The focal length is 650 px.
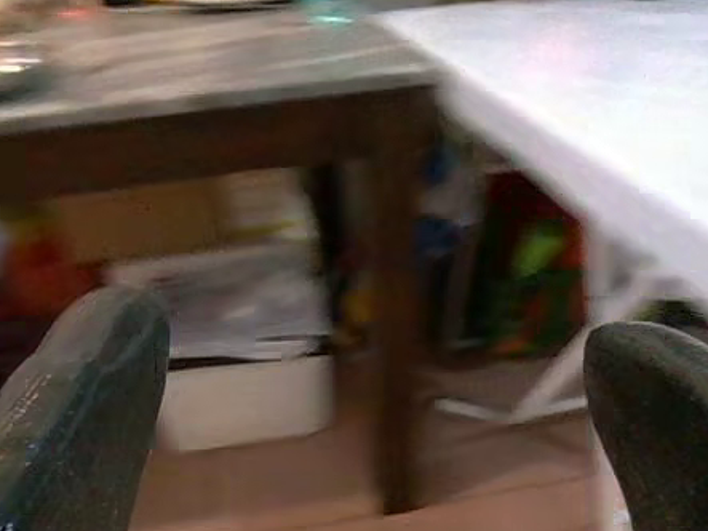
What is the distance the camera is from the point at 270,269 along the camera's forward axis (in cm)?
109.7

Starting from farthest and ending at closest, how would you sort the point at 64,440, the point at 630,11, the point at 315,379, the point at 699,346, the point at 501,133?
the point at 315,379 > the point at 630,11 > the point at 501,133 > the point at 699,346 > the point at 64,440

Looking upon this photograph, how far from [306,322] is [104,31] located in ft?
1.626

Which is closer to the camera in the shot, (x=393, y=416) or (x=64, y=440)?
(x=64, y=440)

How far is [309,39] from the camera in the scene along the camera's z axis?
2.555ft

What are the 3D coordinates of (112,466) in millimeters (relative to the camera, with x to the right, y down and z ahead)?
(-28, 23, 74)

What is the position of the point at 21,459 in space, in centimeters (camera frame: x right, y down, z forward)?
(-3.1, 1.8, 5.9)

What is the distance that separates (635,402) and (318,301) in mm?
938

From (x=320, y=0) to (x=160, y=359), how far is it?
802mm

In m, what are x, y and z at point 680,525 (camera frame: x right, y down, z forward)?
(0.039, 0.031, 0.076)

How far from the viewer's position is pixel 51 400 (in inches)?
2.60

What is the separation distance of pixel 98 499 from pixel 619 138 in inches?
16.89

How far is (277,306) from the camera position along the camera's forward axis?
3.354ft

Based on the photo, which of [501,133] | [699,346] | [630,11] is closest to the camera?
[699,346]

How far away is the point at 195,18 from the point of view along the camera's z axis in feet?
2.955

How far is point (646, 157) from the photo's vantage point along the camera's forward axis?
1.316ft

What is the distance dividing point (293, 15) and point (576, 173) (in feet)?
1.899

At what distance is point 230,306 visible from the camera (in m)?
1.044

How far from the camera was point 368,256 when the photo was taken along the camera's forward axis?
77.1cm

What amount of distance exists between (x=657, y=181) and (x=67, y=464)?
1.221ft

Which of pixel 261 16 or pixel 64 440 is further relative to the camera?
pixel 261 16

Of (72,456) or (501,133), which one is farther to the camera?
(501,133)

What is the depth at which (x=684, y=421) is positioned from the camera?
76 mm
